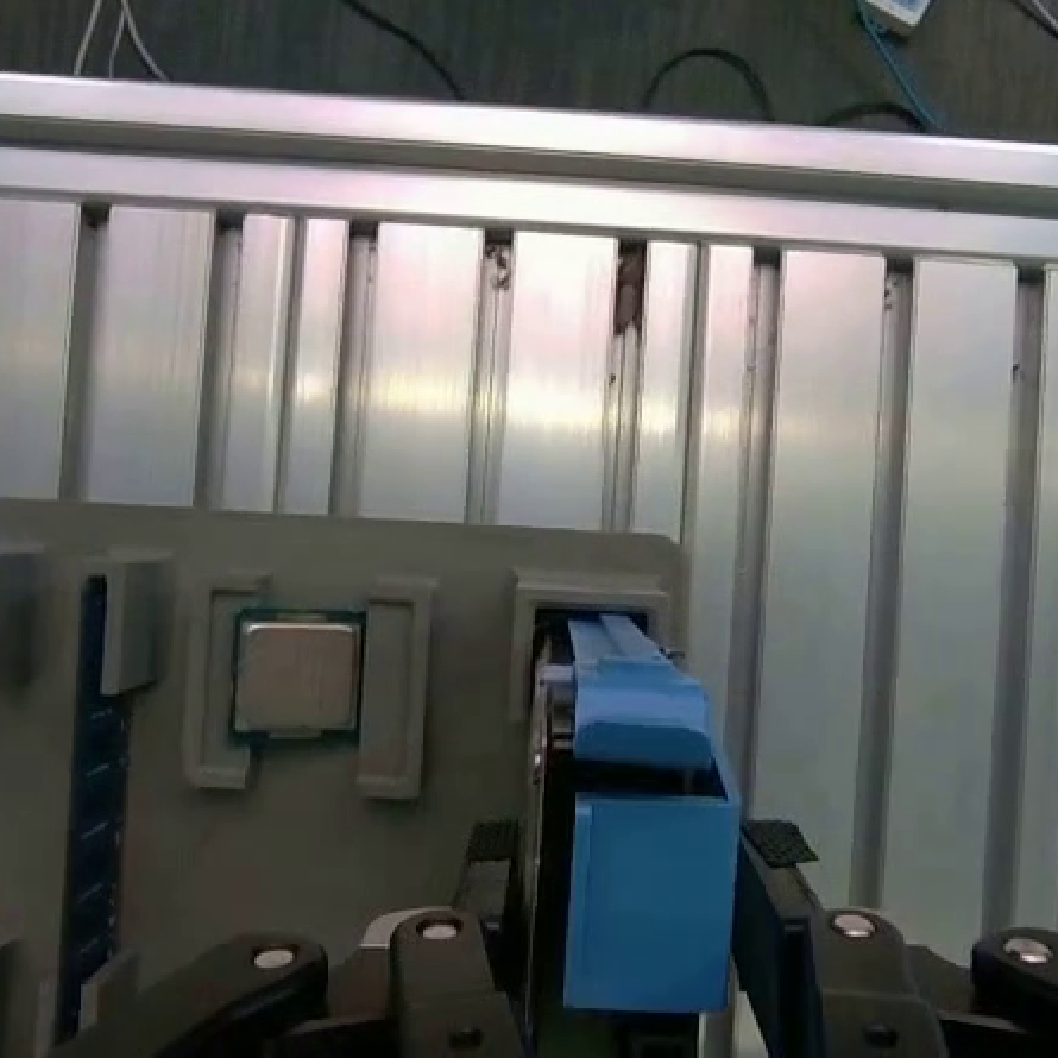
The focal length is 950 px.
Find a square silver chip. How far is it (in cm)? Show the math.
Pixel: (298, 664)
Edges: (237, 676), (358, 681)
Size in pixels = sqrt((358 - 237)**2 + (681 - 676)**2) = 121 px
Real size ~ 3.2 cm
Distance from the camera = focal length * real size / size in pixels = 950 * 3.2 / 121 = 25.1 cm
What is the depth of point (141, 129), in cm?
27.8
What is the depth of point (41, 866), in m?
0.26
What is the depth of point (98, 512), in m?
0.27
